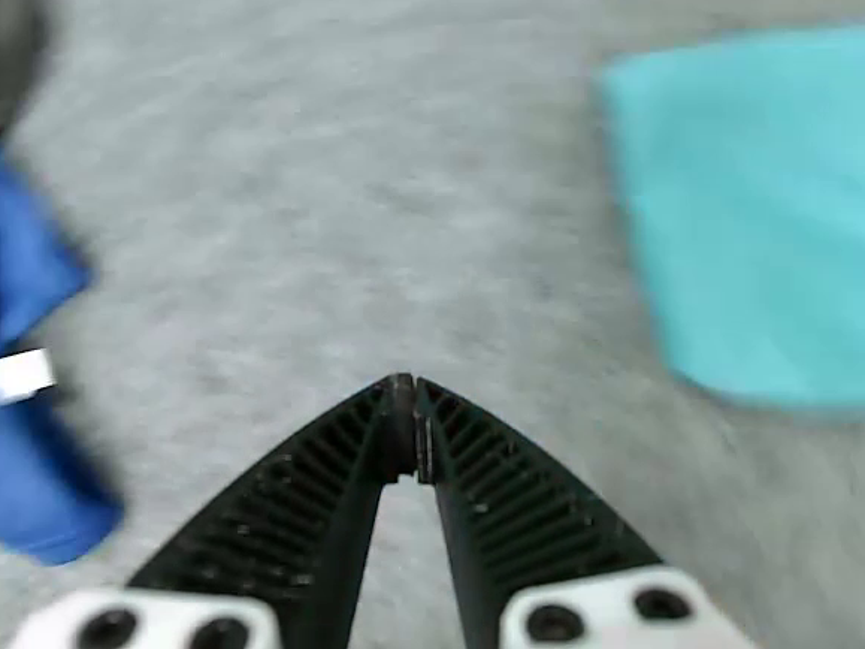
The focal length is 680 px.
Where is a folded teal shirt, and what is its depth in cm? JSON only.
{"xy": [786, 217], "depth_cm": 28.0}
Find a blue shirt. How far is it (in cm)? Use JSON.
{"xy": [33, 486], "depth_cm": 23.2}
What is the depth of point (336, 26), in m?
0.270
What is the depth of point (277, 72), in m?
0.269
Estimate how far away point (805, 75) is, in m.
0.282
